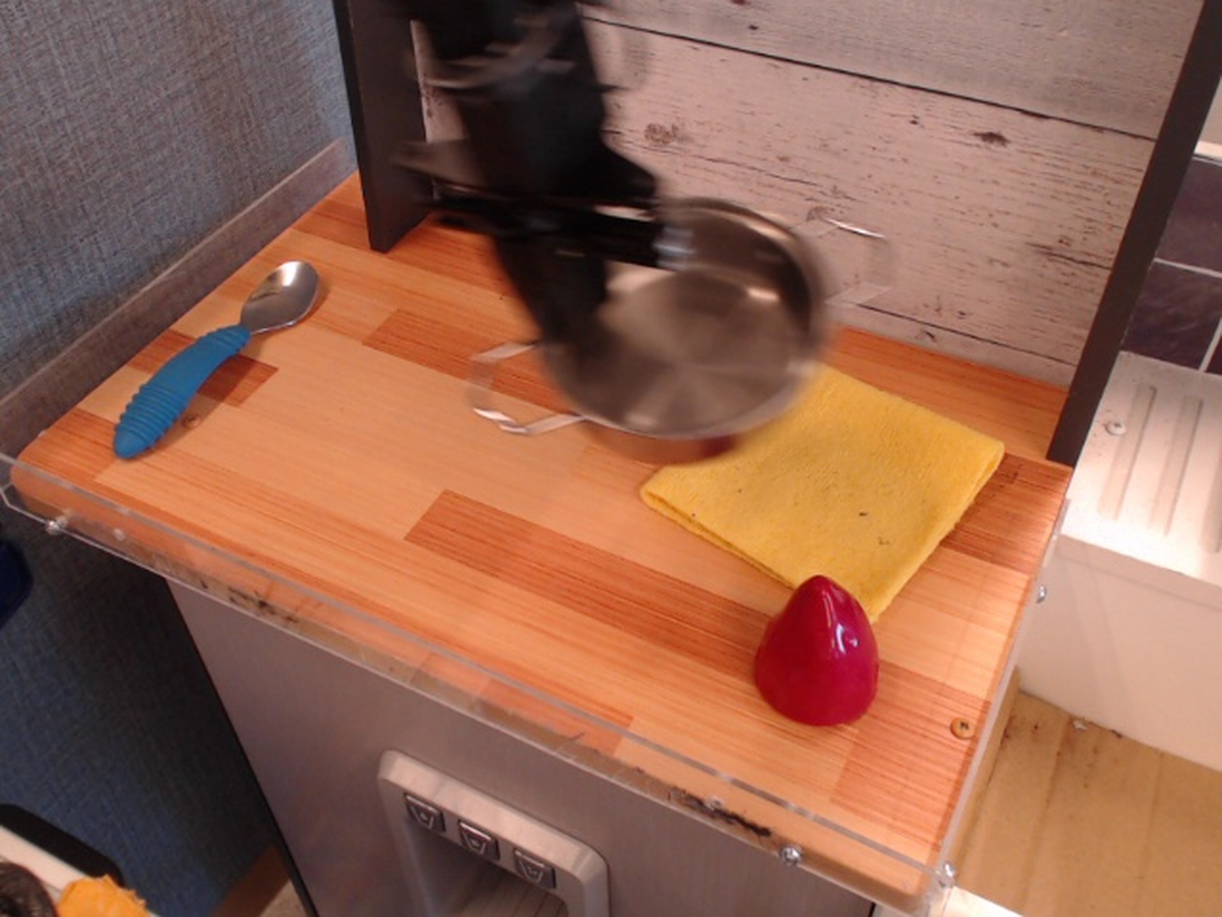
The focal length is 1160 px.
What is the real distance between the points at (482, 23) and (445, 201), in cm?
9.1
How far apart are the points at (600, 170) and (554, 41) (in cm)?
4.1
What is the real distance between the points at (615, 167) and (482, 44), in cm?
5.5
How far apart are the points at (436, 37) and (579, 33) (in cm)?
5.1
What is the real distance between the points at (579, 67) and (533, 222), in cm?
5.3
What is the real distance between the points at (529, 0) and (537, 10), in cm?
0.8
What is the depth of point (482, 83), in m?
0.337
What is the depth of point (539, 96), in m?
0.358
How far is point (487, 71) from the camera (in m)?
0.335
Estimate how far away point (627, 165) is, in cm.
36.3
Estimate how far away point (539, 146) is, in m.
0.363
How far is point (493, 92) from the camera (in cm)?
34.3
